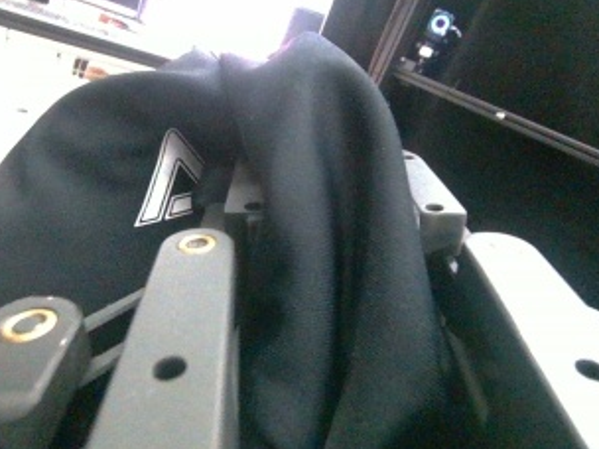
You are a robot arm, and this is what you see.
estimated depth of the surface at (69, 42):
1.06 metres
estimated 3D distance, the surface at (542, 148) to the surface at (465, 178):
0.26 metres
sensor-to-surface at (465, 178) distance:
1.54 metres
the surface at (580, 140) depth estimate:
1.32 metres
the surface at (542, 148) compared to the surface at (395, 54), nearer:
the surface at (542, 148)
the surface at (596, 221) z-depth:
1.32 metres
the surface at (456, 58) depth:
1.53 metres
